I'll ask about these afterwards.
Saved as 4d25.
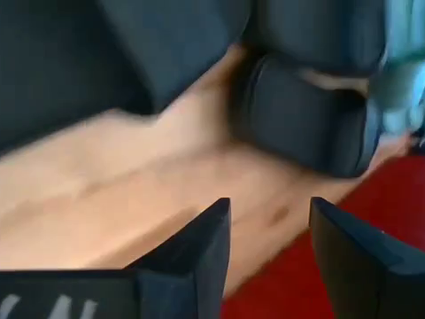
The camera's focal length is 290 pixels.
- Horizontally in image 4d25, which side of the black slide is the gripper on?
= left
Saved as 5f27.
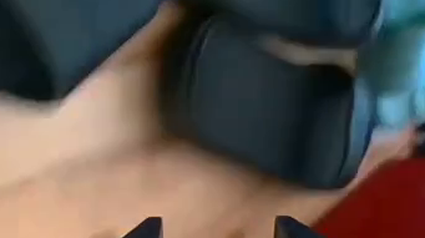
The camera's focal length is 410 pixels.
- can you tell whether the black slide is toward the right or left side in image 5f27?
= right
